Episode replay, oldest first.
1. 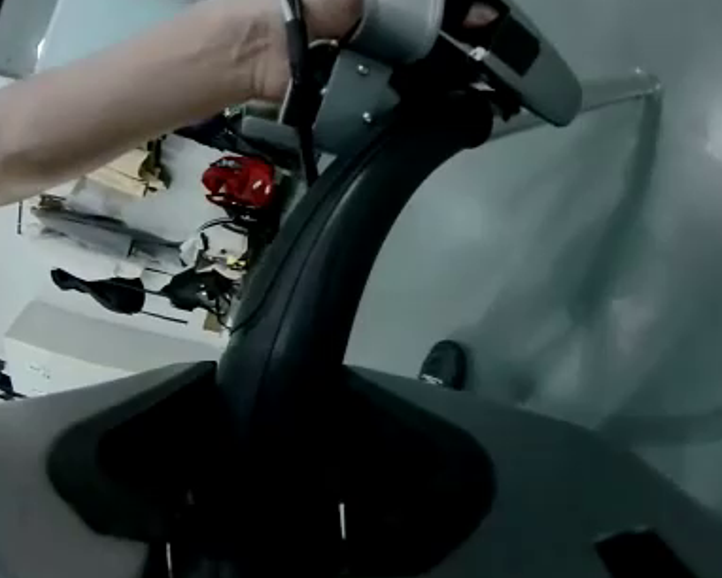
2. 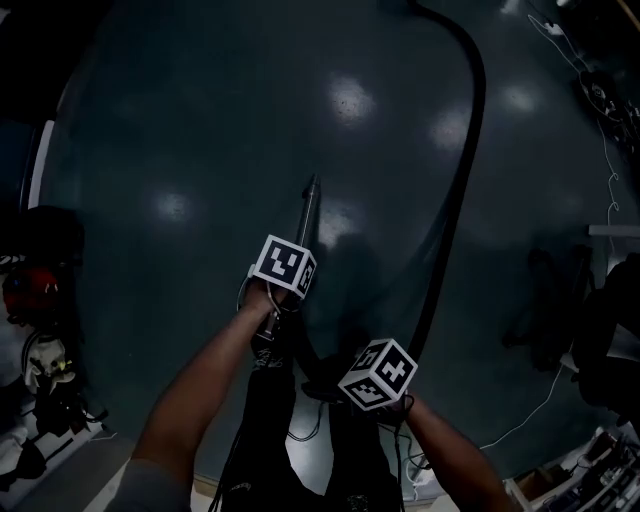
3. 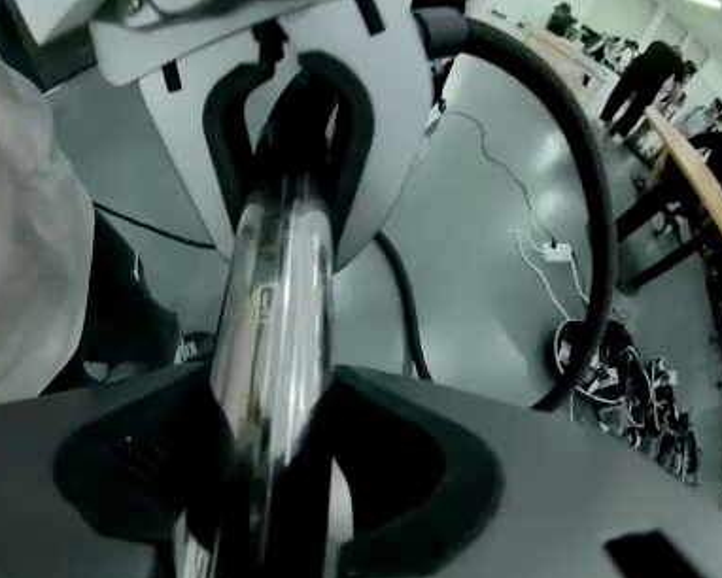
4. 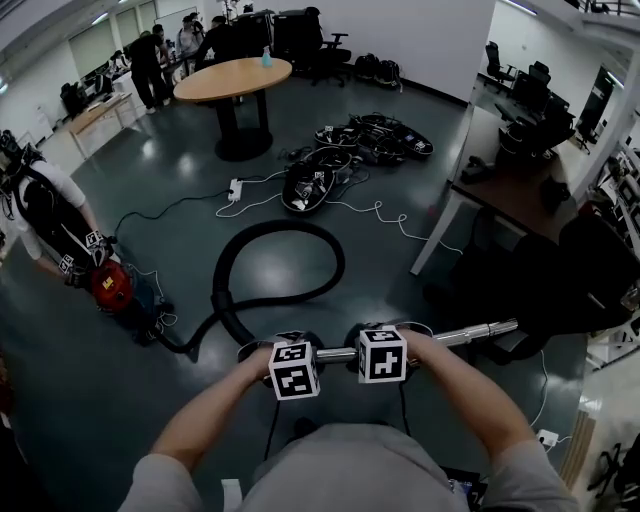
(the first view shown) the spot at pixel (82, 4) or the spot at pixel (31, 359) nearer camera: The spot at pixel (82, 4).
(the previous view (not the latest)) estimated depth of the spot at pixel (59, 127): 913 mm.
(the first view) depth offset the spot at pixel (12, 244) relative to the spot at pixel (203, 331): -1138 mm.
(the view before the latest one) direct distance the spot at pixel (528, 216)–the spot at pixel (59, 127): 2863 mm.
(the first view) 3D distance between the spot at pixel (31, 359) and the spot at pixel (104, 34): 2395 mm.
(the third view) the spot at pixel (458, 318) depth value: 1183 mm.
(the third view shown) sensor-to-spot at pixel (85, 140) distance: 950 mm.
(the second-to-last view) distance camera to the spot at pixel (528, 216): 1569 mm.
